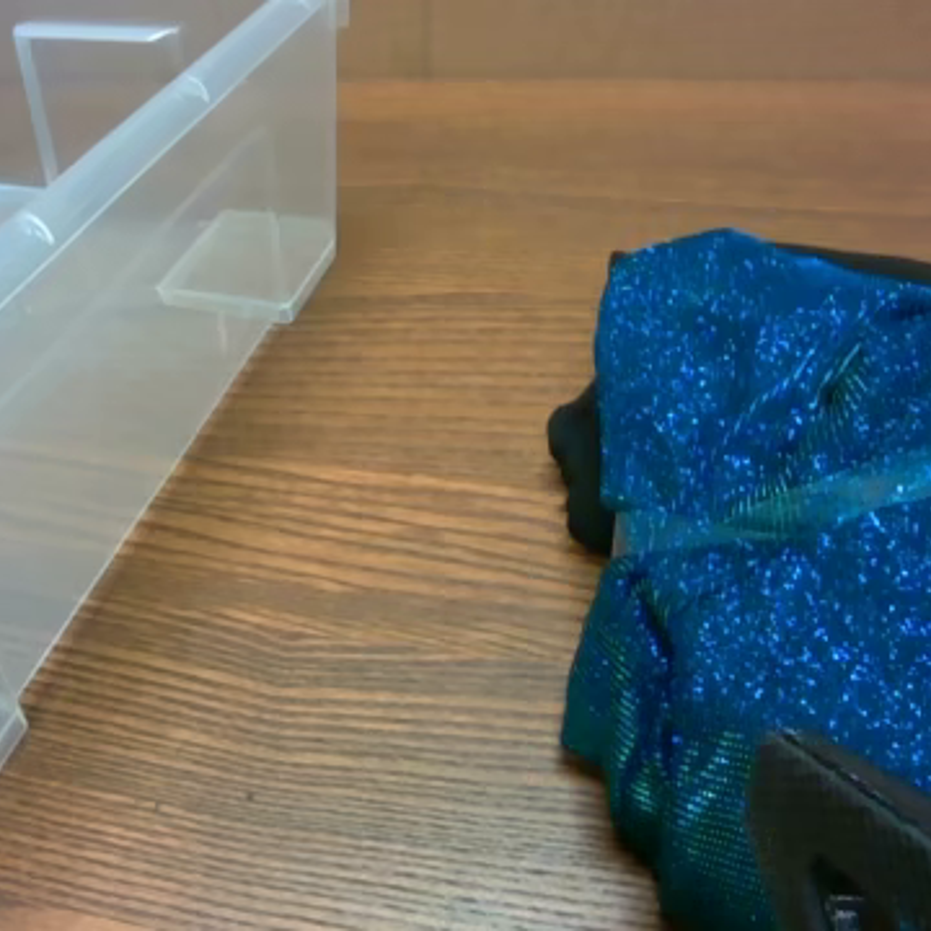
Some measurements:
how much left or right till im lined up with the sparkly garment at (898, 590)
I need it in inches.
Answer:
4.5in right, more or less.
The sparkly garment: still ahead of the fingertips after they advance 7in in the direction they face? Answer yes or no.
Answer:
No
